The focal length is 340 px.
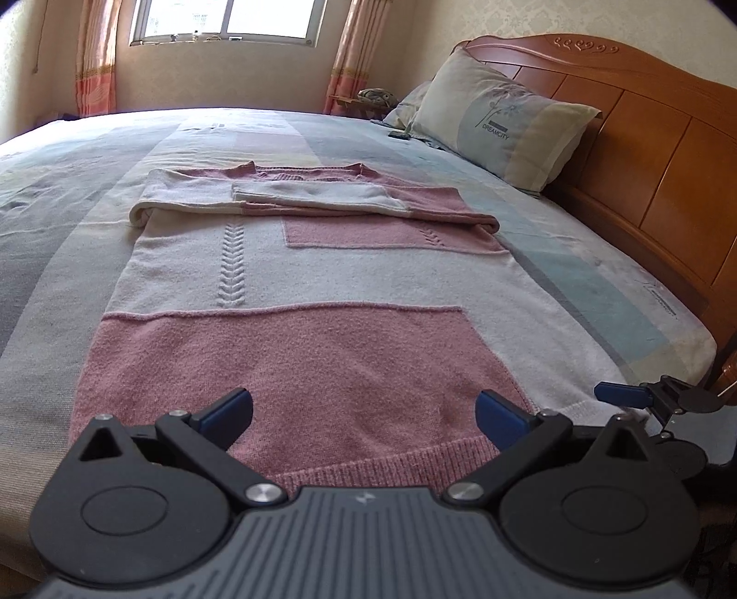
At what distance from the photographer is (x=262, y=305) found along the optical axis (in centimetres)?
24.8

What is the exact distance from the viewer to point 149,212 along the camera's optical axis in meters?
0.30

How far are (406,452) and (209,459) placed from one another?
133 millimetres

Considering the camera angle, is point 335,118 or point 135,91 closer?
point 335,118

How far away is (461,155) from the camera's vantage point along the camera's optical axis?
3.424 feet

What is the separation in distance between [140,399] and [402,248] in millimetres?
292

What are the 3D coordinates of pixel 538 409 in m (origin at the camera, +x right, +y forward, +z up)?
(0.126, 0.220, -0.071)

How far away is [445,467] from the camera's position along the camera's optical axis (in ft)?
0.57

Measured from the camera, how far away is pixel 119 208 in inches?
12.94

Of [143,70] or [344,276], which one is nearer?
[344,276]

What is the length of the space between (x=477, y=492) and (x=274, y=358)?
0.564 feet

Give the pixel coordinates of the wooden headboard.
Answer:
(653, 151)

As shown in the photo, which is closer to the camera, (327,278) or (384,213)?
(327,278)

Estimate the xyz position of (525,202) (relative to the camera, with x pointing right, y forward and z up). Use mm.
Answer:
(401, 759, 272)

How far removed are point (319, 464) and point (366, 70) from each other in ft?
8.63

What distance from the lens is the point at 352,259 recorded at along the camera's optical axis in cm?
32.9

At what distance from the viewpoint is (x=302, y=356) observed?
0.21 meters

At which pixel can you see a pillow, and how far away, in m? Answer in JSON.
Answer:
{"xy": [501, 124], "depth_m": 0.848}

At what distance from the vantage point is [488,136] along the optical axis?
89.5 centimetres
